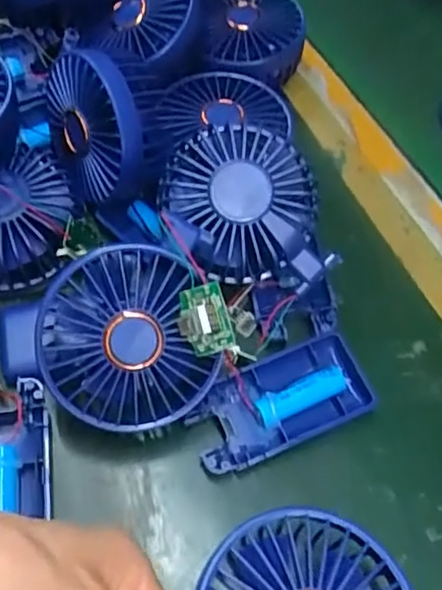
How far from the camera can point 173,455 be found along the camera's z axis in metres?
0.325

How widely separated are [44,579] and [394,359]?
0.704 feet

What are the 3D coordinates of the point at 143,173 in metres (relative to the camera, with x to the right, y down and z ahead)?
(-0.045, -0.070, 0.342)

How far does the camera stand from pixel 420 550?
29.4cm

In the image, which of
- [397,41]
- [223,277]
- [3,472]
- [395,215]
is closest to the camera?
[3,472]

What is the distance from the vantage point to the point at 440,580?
288mm

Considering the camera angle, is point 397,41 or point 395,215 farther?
point 397,41

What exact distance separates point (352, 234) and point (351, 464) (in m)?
0.146

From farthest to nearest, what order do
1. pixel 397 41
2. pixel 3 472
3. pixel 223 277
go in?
pixel 397 41, pixel 223 277, pixel 3 472

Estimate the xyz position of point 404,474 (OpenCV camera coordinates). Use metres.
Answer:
(0.090, 0.088, 0.310)

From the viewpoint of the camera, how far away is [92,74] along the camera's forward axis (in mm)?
308

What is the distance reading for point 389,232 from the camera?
39.0 centimetres

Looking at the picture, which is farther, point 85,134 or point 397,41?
point 397,41

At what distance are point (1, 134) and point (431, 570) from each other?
33.6 centimetres

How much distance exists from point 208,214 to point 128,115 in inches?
2.84

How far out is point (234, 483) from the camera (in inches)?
12.32

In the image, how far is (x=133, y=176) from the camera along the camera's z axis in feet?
1.116

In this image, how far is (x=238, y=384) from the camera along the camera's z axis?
318mm

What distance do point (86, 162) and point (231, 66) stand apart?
0.127 meters

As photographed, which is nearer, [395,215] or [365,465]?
[365,465]

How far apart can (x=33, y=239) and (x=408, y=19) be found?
0.525m

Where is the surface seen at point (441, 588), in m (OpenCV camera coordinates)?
(0.098, 0.131, 0.286)

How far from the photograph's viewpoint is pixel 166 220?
0.289 meters
